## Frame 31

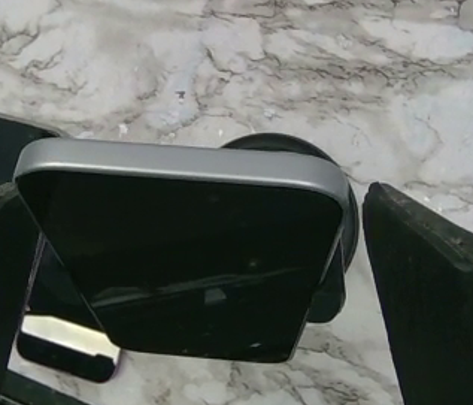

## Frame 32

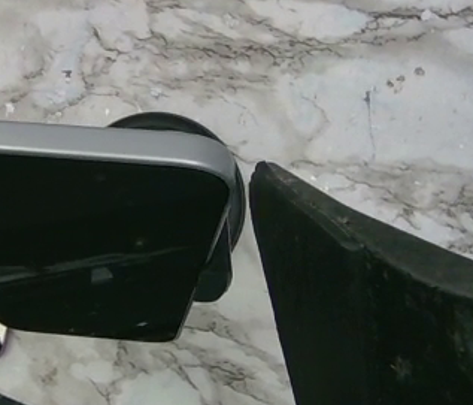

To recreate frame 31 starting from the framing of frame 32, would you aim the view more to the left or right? left
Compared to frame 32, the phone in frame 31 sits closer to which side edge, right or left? right
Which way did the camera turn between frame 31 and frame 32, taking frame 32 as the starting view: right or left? left
